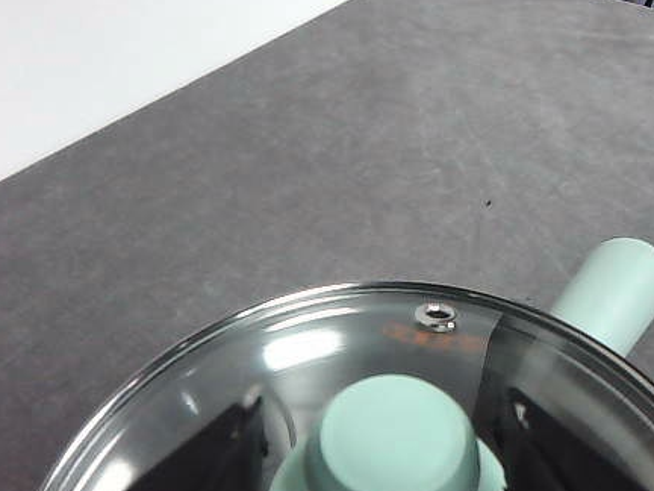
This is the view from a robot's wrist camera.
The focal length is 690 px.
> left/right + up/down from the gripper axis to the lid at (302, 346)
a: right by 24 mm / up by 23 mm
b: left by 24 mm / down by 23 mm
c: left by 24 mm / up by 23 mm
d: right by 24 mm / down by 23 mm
b
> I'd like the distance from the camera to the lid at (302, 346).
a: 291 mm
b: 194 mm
b
